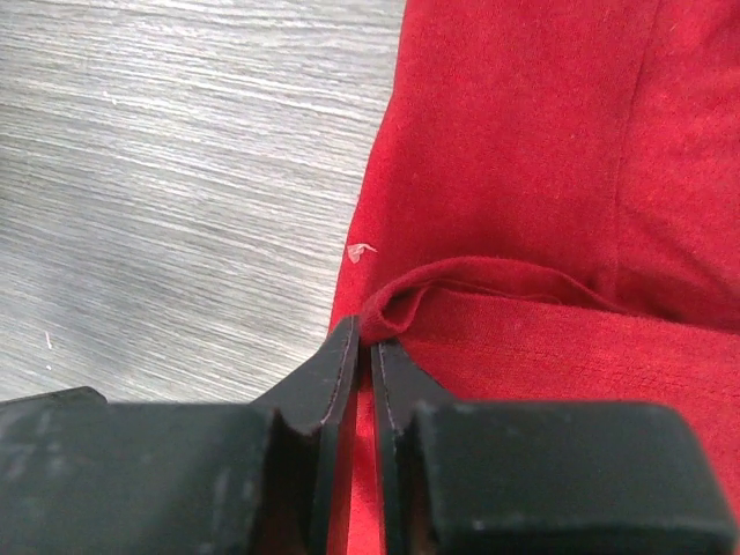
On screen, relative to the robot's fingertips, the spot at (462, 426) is lower.
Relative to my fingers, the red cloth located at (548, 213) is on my right.
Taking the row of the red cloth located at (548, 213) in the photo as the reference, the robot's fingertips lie below it.
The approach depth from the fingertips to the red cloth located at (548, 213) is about 3.8 cm.
